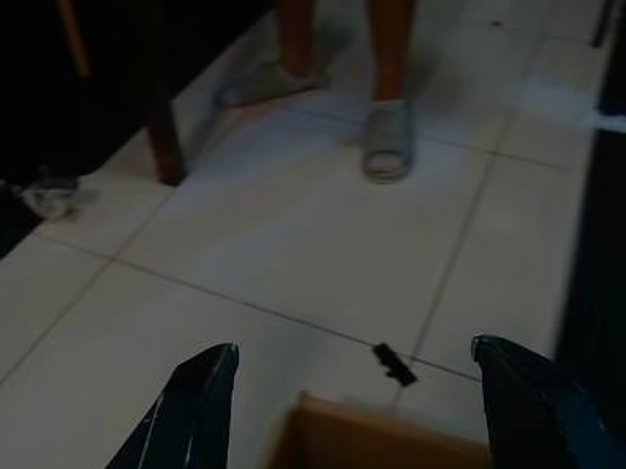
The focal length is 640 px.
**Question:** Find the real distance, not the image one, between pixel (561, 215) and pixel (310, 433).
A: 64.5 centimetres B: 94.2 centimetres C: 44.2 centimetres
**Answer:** A

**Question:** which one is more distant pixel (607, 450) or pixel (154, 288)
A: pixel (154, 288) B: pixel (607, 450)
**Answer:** A

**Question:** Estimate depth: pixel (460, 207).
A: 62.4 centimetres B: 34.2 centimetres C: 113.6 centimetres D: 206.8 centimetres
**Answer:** C

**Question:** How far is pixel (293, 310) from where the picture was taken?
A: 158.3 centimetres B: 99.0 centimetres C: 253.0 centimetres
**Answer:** B

